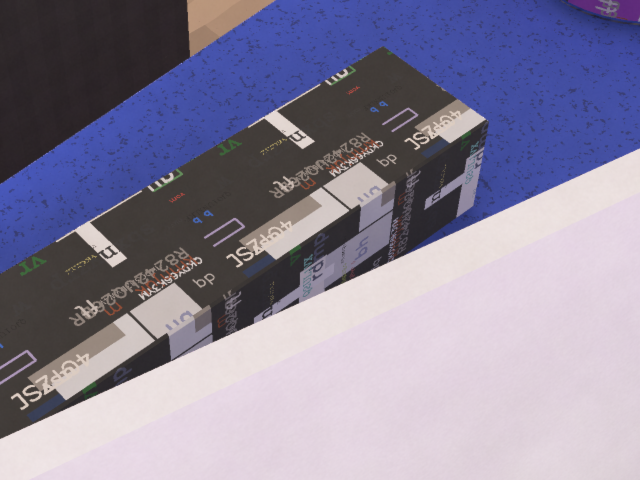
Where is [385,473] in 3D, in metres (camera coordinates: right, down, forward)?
(0.010, 0.036, 0.197)

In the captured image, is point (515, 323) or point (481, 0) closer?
point (515, 323)

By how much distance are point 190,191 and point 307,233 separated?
0.036m

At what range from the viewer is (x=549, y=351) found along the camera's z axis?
7.82 inches

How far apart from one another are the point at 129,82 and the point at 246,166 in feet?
1.922

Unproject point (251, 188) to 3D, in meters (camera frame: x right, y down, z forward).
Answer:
(-0.019, -0.014, 0.355)

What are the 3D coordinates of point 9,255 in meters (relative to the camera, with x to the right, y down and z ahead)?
(-0.095, 0.005, 0.386)

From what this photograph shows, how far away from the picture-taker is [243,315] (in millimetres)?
342

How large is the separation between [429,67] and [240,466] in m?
0.299

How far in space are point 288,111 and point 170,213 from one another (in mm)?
53

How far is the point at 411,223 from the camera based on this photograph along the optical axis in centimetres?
38.2

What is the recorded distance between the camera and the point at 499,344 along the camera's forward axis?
18.7 cm

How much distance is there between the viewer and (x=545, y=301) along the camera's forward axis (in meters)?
0.186

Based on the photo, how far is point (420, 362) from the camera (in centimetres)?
17.7

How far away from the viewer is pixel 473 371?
0.189m

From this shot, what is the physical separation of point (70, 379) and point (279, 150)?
0.312 feet

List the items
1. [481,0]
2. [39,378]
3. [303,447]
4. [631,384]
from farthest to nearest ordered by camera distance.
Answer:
[481,0] → [39,378] → [631,384] → [303,447]

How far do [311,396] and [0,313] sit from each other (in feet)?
0.576

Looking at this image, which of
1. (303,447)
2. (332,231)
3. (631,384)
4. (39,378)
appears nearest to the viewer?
(303,447)

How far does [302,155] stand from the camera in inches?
14.34

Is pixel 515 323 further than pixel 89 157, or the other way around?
pixel 89 157

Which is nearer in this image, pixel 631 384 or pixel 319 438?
pixel 319 438

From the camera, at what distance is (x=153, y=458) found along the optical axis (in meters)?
0.156
